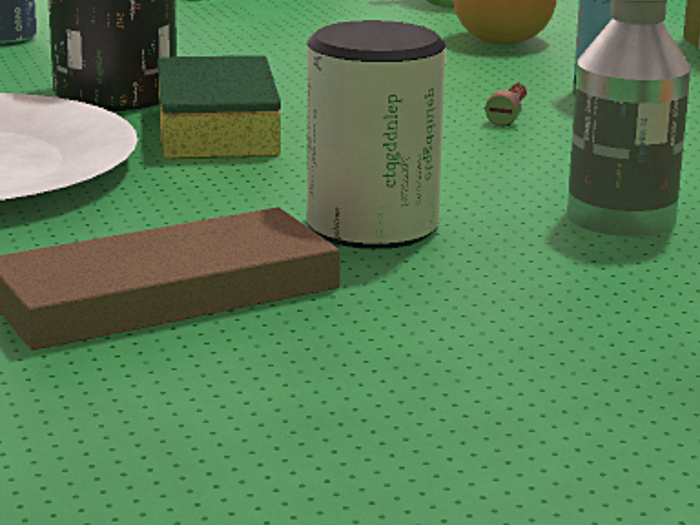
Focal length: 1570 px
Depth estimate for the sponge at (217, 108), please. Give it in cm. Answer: 97.2
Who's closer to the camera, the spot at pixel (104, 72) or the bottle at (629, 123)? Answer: bottle at (629, 123)
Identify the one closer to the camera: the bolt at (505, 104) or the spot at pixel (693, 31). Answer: bolt at (505, 104)
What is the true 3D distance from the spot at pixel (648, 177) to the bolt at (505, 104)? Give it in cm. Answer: 20.8
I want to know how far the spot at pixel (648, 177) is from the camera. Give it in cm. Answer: 85.9
